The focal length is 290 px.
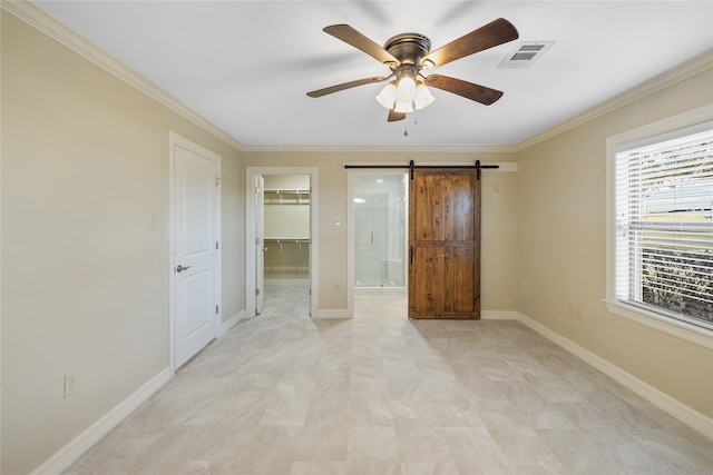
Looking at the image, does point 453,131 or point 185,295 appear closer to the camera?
point 185,295

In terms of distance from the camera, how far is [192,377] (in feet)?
8.47

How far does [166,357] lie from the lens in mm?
2543

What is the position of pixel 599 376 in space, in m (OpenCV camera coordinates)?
(2.13, 1.22, 2.57)

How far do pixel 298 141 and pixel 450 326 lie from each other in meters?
3.16

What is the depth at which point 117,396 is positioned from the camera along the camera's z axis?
2.01 metres

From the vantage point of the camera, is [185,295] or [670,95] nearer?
[670,95]

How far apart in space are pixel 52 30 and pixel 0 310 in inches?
57.0

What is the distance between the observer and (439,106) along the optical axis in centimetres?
269

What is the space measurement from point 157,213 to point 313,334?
6.97 feet

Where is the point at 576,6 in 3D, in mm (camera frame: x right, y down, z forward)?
(1092, -1150, 1458)

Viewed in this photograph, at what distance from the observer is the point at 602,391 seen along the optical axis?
7.70 ft

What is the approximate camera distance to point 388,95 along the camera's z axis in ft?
5.60

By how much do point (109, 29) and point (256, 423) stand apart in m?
2.53

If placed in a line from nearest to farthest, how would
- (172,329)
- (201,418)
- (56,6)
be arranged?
(56,6) → (201,418) → (172,329)

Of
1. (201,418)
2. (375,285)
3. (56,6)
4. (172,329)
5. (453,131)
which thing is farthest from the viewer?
(375,285)

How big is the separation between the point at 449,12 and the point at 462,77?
75 cm

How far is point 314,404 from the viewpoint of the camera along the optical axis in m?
2.18

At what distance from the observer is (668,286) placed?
7.26 feet

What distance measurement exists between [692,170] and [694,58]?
0.72 meters

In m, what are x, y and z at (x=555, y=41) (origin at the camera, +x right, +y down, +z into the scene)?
(1.17, -1.15, 1.73)

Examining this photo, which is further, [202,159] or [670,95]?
[202,159]

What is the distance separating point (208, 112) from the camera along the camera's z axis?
9.43 feet
